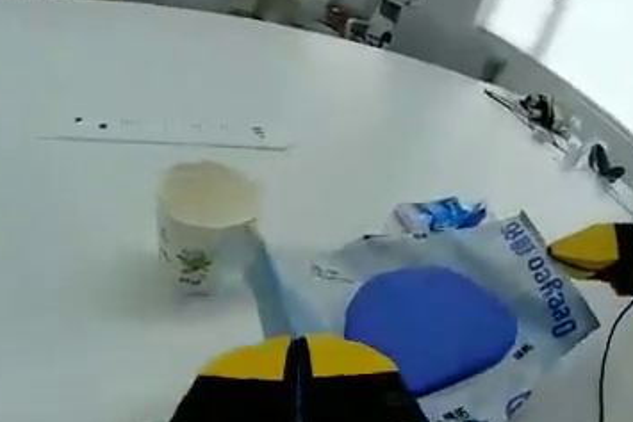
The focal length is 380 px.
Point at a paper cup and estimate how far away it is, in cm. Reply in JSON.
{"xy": [205, 202], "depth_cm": 23.3}
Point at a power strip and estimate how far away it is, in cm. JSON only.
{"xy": [82, 129], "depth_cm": 37.0}
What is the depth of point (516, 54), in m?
2.143
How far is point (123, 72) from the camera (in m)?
0.502
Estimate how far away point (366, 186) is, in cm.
46.4
